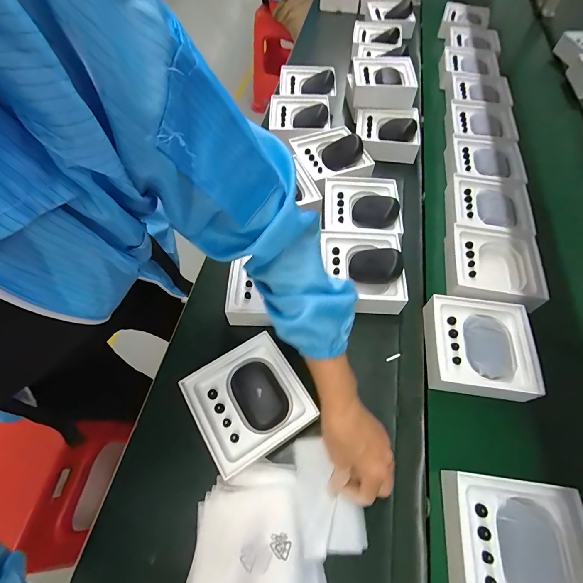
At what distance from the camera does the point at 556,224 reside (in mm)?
757

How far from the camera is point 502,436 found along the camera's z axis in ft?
1.649

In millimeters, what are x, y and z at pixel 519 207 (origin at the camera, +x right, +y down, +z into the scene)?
(443, -164, 620)

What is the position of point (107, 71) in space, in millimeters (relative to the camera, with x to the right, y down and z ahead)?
(-85, -101, 146)

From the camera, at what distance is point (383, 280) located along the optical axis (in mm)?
510

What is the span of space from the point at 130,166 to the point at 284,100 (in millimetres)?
703

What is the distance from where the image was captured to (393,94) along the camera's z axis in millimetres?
704

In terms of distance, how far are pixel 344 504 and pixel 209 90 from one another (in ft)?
1.426

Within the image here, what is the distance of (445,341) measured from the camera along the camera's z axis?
46.7 centimetres

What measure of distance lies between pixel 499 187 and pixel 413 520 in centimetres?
60.5

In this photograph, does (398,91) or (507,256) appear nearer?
(507,256)

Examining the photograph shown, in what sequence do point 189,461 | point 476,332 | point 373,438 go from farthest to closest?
point 189,461, point 476,332, point 373,438

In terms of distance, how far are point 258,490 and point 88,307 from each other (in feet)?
0.977

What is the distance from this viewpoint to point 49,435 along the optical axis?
0.686m

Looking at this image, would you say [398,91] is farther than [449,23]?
No

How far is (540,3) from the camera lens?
1.221m

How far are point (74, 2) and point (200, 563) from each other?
18.84 inches

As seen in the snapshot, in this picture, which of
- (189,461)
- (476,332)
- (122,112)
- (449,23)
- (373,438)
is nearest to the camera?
(122,112)

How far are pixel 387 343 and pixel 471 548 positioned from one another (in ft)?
0.831

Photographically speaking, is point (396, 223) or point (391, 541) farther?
point (396, 223)

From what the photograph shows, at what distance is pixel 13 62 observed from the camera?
118 millimetres

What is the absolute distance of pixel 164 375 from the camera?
22.49 inches

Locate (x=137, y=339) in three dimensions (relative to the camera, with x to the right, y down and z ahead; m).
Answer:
(-0.325, 0.101, 0.671)
